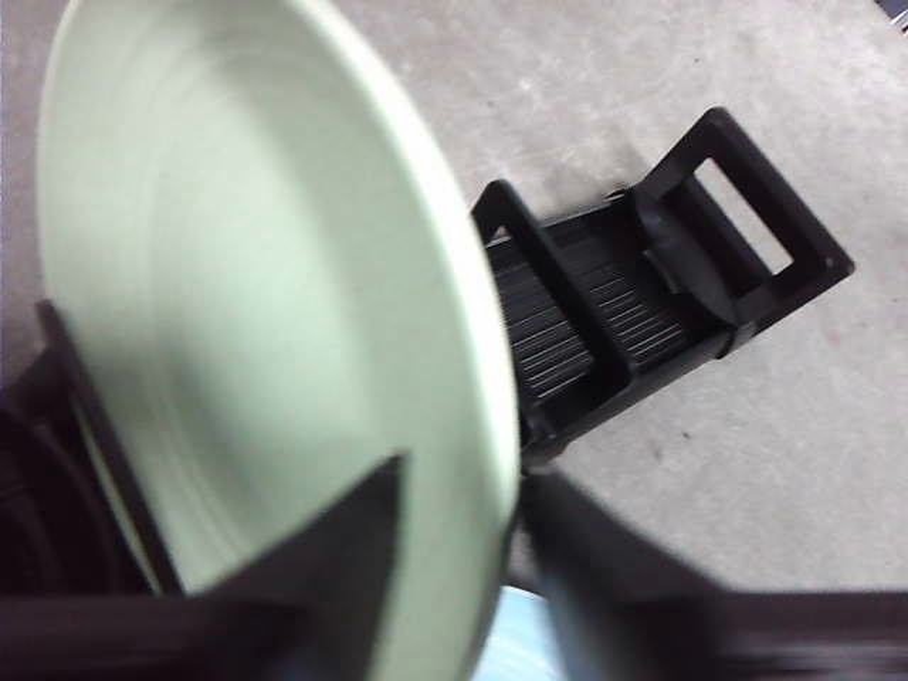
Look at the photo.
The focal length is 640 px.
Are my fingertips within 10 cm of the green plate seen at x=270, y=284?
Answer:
Yes.
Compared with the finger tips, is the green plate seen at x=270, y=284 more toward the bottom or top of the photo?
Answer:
Top.
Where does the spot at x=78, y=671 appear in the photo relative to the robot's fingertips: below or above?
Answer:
Below.
